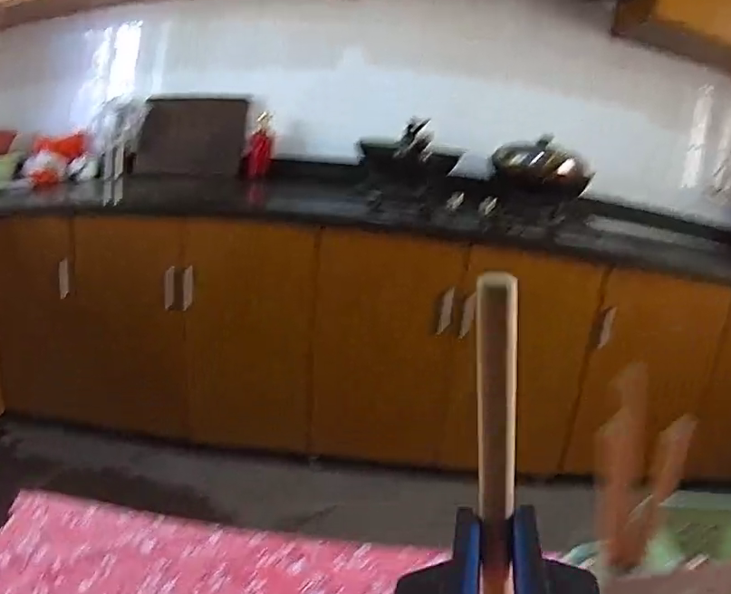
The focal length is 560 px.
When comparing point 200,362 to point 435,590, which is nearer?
point 435,590

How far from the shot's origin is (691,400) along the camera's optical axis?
1.403m

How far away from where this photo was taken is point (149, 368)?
1534mm

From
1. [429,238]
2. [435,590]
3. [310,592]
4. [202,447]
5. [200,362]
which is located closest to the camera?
[435,590]

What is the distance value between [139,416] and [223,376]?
0.338 metres

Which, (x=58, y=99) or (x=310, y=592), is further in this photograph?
(x=58, y=99)

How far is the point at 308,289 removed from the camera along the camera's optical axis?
142.9 cm

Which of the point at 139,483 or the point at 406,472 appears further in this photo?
the point at 406,472

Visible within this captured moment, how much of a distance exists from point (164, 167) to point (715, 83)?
6.540 ft

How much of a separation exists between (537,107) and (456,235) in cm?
73.5

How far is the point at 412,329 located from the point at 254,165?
84.1cm

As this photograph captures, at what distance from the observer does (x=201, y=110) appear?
72.02 inches

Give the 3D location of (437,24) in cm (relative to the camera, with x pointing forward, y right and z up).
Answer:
(173.4, 19.5, 93.4)

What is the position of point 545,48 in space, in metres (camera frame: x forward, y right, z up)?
(1.714, 0.563, 0.877)

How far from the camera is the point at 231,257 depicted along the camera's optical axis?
142.4 cm

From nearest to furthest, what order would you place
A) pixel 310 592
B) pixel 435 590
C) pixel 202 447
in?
pixel 435 590, pixel 310 592, pixel 202 447

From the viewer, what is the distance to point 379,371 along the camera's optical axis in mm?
1473

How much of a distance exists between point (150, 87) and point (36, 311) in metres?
0.893

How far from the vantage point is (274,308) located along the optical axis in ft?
4.759

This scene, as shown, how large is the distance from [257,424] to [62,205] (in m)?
0.870

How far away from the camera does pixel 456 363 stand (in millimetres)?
1445

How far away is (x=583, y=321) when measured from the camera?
54.34 inches

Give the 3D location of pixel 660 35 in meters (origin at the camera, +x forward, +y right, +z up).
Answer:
(1.476, 0.876, 0.890)
